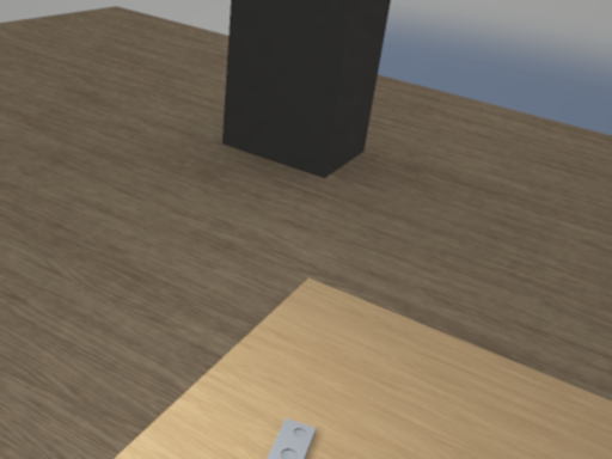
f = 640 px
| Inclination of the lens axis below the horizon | 29° |
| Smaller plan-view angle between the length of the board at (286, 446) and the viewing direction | 13° |
